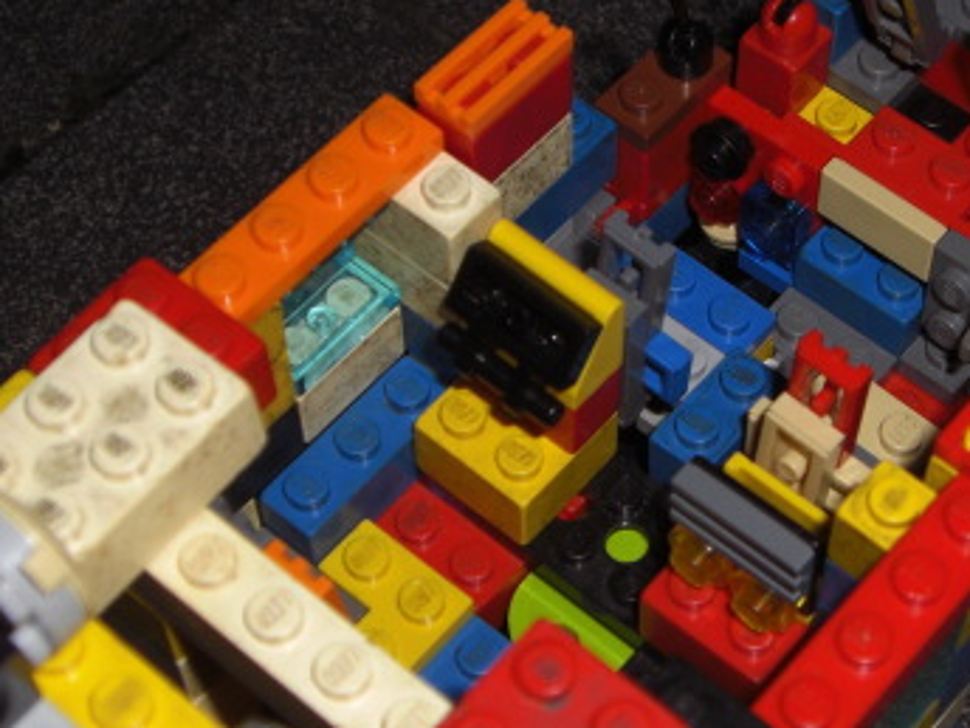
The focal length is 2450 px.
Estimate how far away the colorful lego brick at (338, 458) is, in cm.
27.1
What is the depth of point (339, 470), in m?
0.27
